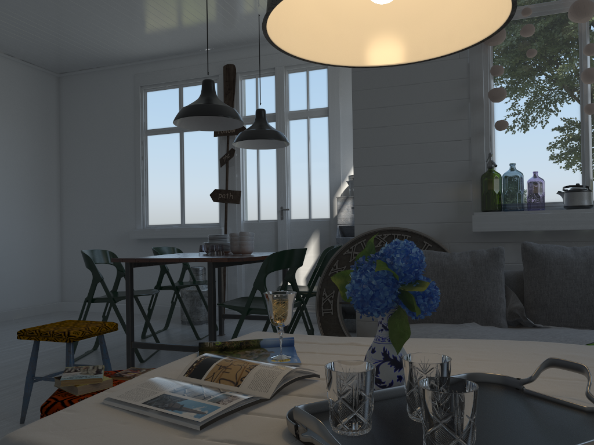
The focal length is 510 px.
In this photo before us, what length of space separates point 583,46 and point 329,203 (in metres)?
3.54

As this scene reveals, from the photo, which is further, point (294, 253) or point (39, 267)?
point (39, 267)

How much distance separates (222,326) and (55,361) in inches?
67.6

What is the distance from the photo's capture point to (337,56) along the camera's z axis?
5.04ft

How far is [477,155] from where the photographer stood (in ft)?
12.0

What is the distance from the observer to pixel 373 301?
112 centimetres

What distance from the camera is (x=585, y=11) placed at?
3.29 meters

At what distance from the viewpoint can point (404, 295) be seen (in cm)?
117

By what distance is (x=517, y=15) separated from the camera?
3632mm

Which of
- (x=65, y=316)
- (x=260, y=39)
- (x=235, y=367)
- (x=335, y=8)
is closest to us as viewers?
(x=235, y=367)

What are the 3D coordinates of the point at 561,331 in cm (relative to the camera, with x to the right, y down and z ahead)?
(140, 53, 272)

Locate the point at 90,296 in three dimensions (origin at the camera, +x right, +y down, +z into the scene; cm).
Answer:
(-180, 56, 447)

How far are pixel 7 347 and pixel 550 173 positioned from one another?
17.1 feet

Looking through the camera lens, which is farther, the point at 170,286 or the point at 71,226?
the point at 71,226

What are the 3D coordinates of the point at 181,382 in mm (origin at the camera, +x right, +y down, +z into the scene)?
(-273, 354, 1211)

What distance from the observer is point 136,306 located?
294 inches

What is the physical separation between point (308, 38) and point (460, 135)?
8.21ft

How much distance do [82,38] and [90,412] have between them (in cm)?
664

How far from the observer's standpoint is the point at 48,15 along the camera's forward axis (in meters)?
5.92

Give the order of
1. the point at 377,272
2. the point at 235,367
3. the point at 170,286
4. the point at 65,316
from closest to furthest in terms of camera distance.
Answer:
1. the point at 377,272
2. the point at 235,367
3. the point at 170,286
4. the point at 65,316

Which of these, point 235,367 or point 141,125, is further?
point 141,125

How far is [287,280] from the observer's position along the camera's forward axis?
13.7 feet

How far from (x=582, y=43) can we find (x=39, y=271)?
7.30m
